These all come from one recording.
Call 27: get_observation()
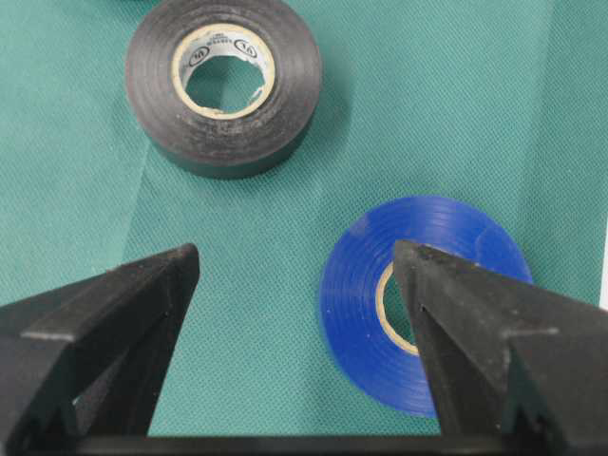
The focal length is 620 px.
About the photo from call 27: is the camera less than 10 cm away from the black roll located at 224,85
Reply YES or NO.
NO
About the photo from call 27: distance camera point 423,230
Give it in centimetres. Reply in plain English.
The camera is 21.3 cm from point 423,230.
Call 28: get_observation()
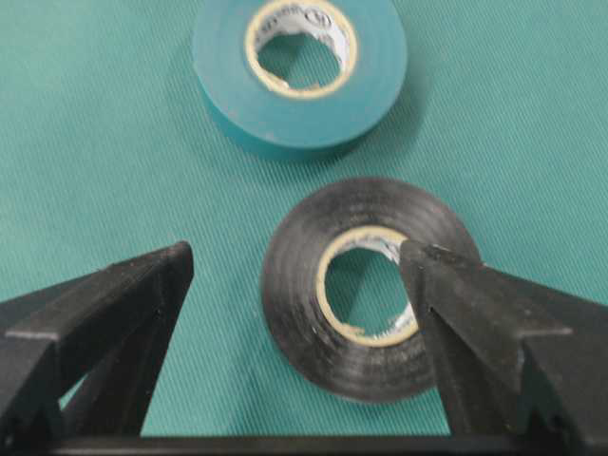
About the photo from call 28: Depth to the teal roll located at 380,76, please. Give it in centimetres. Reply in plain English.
Its depth is about 20.3 cm.
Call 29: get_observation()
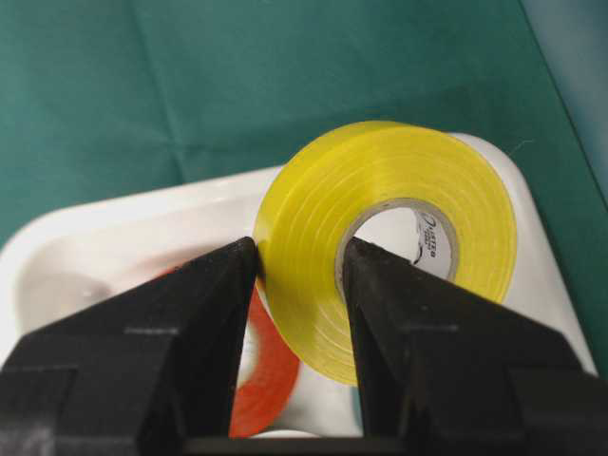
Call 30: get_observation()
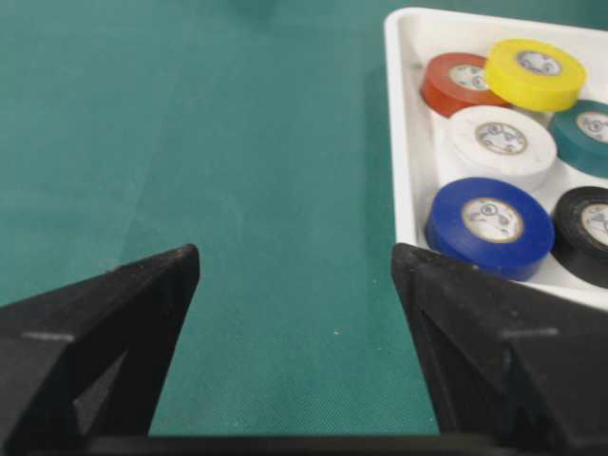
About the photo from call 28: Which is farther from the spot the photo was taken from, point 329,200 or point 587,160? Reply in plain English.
Point 587,160 is the farther one.
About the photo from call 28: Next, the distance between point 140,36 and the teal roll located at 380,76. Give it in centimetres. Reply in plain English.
The distance is about 8.5 cm.
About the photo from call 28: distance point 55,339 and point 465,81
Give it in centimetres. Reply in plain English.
Somewhere around 18.2 cm.
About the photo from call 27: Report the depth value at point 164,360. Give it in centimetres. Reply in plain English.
Estimated at 13.5 cm.
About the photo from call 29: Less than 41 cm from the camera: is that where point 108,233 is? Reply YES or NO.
YES
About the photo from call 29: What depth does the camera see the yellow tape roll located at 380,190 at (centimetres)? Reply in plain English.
I'd estimate 13.7 cm.
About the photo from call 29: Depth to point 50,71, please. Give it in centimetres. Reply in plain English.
28.4 cm or so.
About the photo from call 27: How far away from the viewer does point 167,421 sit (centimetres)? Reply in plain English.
Around 21.5 cm.
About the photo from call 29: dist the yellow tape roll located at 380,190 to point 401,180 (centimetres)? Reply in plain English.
Roughly 0.5 cm.
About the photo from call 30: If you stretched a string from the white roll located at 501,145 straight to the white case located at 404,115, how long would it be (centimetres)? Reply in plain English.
It's about 7.4 cm.
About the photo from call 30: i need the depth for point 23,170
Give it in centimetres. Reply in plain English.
It's roughly 39.7 cm from the lens.
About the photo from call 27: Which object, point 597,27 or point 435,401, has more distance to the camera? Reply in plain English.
I'd go with point 597,27.
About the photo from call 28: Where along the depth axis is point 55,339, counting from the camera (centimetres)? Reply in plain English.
I'd say 9.0 cm.
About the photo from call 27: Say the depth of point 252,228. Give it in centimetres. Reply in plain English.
Somewhere near 23.0 cm.
